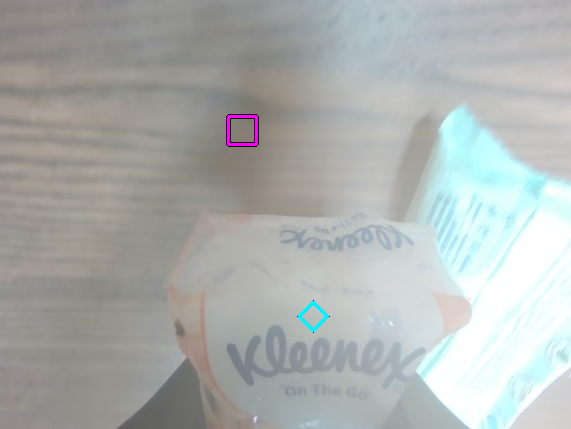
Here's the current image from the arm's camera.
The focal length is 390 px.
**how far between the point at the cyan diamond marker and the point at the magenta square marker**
8.0 centimeters

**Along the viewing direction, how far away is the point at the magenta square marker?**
12.5 centimeters

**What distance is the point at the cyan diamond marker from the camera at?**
5.9 centimeters

